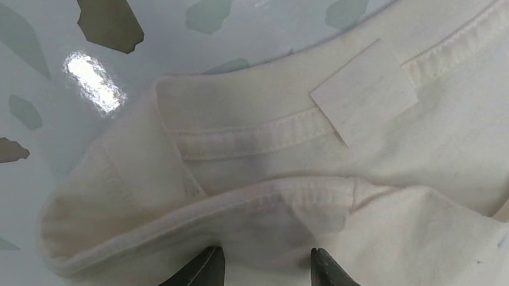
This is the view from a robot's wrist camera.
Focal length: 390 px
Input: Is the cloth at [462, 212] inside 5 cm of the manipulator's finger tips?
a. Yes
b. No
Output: b. No
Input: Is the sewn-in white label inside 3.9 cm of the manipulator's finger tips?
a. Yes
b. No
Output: b. No
